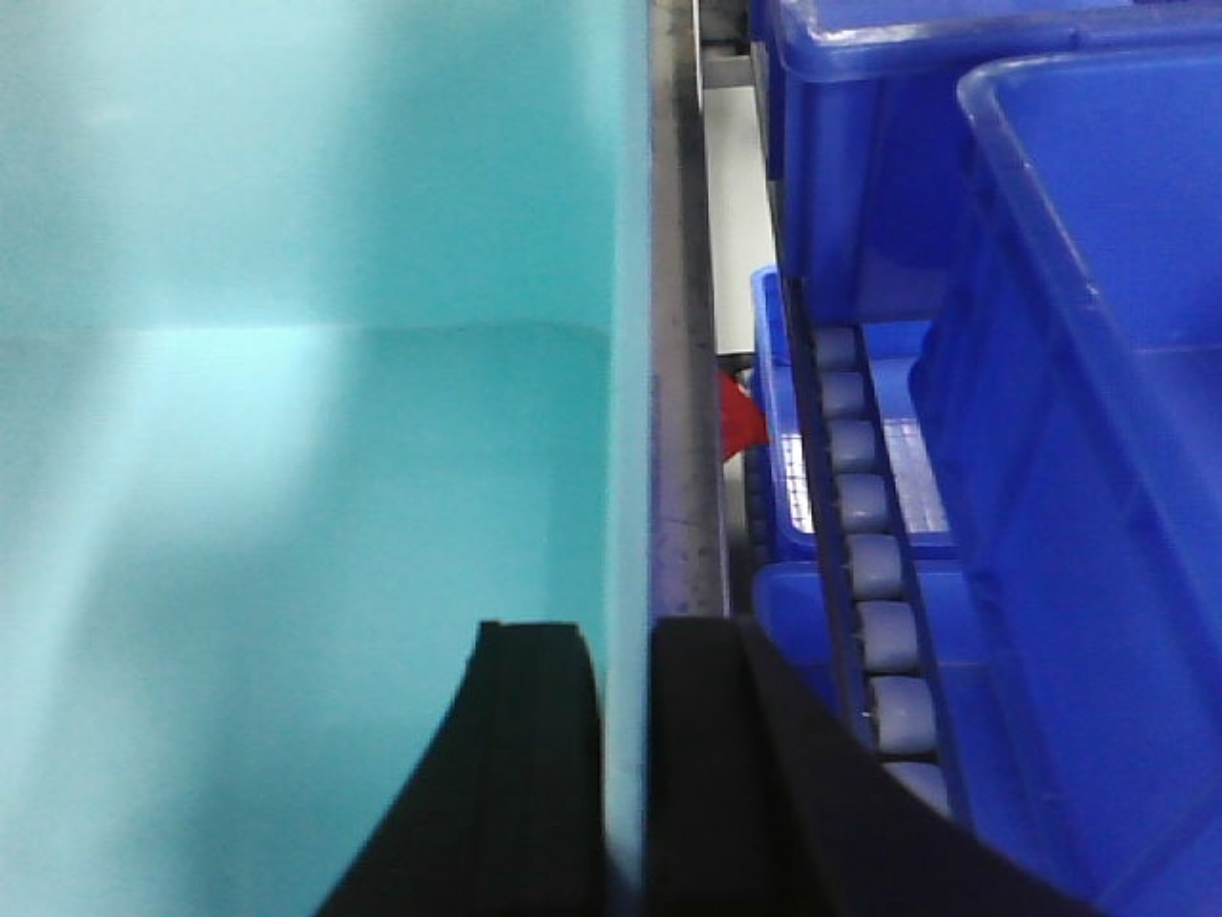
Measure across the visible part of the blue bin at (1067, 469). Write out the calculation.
Real size ≈ 30.0 cm
Edges: (1067, 56), (1067, 860)
Size in the image = 860 - 56 = 804 px
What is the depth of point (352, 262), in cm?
22.0
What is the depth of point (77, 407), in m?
0.23
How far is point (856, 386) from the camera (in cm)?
50.7
